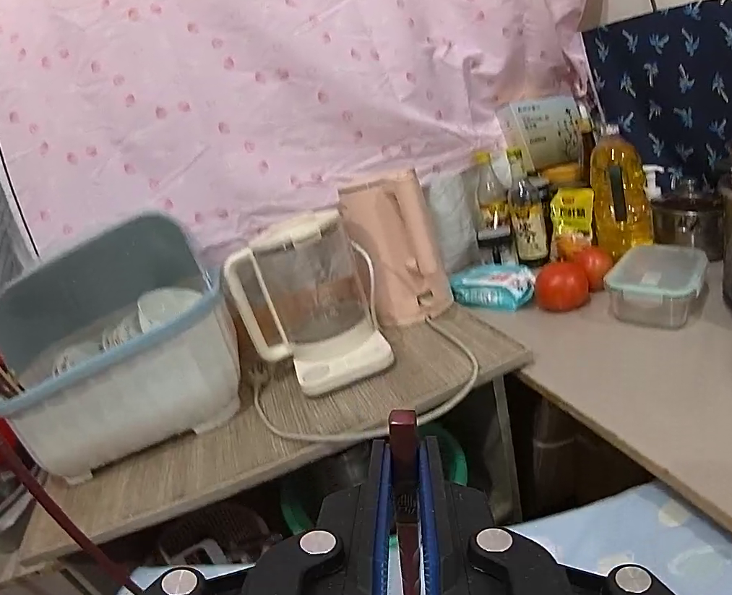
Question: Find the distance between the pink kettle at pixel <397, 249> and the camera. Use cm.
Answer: 68.2 centimeters

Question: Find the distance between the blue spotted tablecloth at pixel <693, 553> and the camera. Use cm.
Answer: 26.5 centimeters

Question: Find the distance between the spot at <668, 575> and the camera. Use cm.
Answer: 25.9 centimeters

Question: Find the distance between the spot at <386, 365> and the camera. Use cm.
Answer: 61.5 centimeters

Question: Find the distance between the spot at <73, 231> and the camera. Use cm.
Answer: 68.7 centimeters

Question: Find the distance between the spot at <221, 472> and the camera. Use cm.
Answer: 50.3 centimeters

